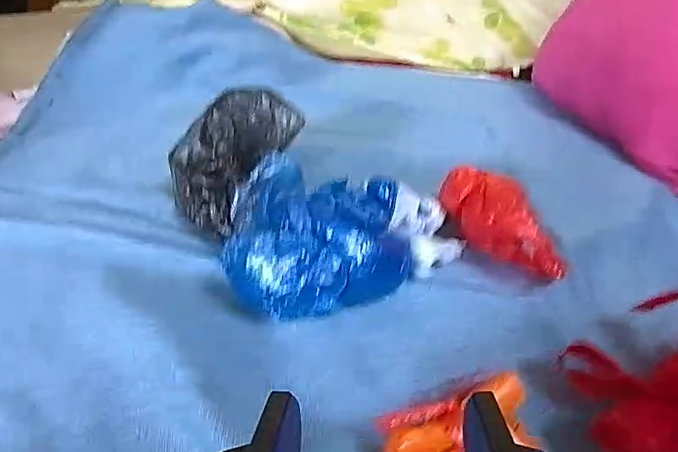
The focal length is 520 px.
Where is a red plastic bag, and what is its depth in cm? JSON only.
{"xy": [493, 215], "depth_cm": 34.0}
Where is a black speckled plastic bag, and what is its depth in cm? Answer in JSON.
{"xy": [250, 123], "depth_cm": 32.7}
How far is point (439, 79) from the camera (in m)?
0.745
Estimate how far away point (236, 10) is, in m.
0.666
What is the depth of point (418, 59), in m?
0.865
